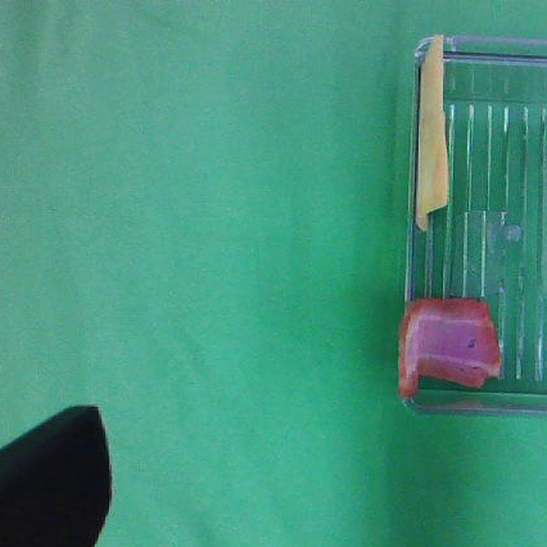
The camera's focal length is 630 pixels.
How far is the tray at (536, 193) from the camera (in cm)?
35.4
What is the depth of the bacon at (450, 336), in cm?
36.1
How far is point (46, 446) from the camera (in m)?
0.10
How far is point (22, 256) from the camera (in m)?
0.36
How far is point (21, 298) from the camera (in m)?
0.36
